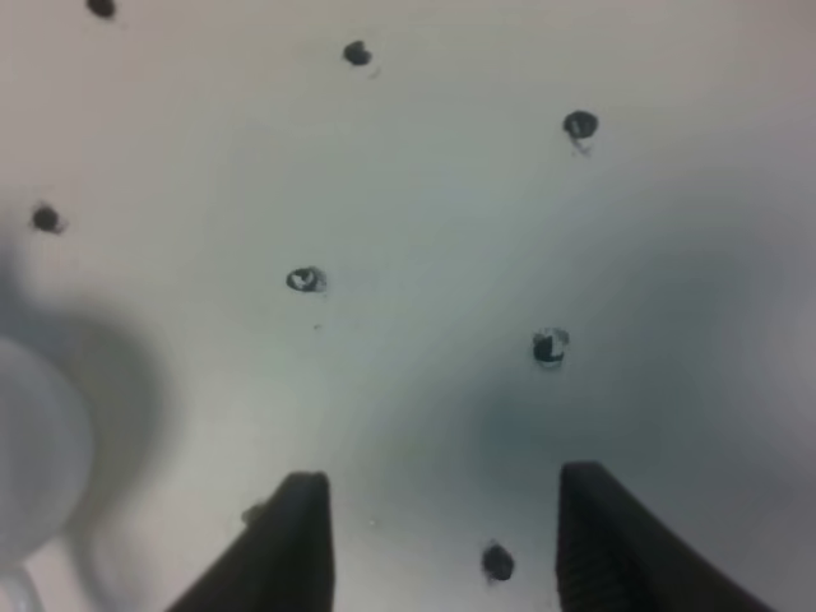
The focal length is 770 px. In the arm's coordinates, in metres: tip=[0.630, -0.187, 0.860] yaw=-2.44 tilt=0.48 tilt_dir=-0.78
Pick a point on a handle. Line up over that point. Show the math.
Handle: at (27, 593)
Going straight down, the gripper lands at: (438, 443)
Offset right in the image ~ -0.125 m
Offset up in the image ~ -0.044 m
Image right, in the arm's axes = (cos(yaw), sin(yaw)) = (cos(-2.44), sin(-2.44)) = (-0.764, -0.645)
Image up, in the arm's axes = (-sin(yaw), cos(yaw)) = (0.645, -0.764)
Move = offset right * image right + offset up * image up = -0.125 * (-0.764, -0.645) + (-0.044) * (0.645, -0.764) = (0.067, 0.114) m
Goal = tip + move = (0.630, -0.187) + (0.067, 0.114) = (0.697, -0.073) m
Length of the move = sqrt(0.067**2 + 0.114**2) = 0.132 m
Lined up before the move (within 0.02 m)? 0.132 >= 0.02, so no
